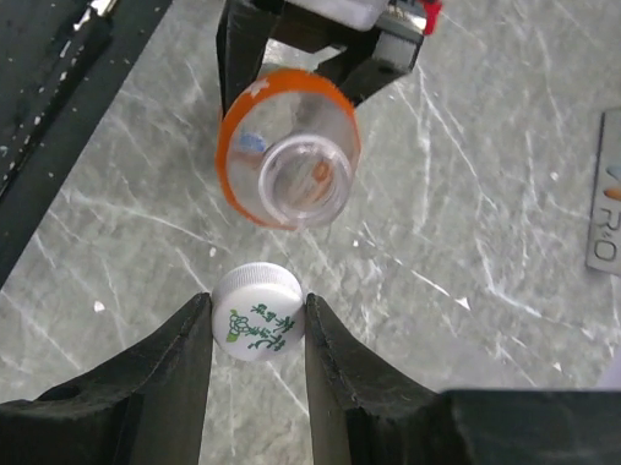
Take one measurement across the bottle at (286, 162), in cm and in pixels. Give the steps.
Real span ≈ 6.3 cm
Opposite edges: (278, 228), (298, 70)
Span in the image = √((298 − 278)² + (228 − 70)²) = 159 px
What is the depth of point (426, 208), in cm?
49.3
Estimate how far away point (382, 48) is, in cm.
21.0
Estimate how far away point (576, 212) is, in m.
0.566
